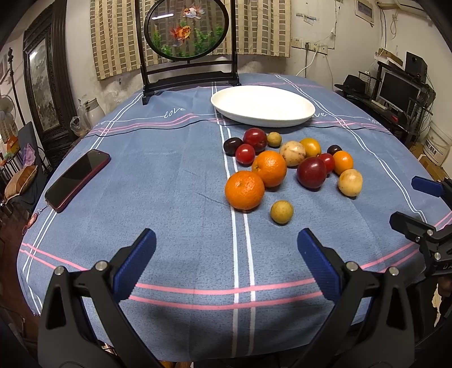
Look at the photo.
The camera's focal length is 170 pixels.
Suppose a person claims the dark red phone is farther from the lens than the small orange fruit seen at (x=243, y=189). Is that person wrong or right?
right
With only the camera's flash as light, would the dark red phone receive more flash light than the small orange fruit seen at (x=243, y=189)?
no
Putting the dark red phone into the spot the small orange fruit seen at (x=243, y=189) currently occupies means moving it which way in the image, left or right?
right
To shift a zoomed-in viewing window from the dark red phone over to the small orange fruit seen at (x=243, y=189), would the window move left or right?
right
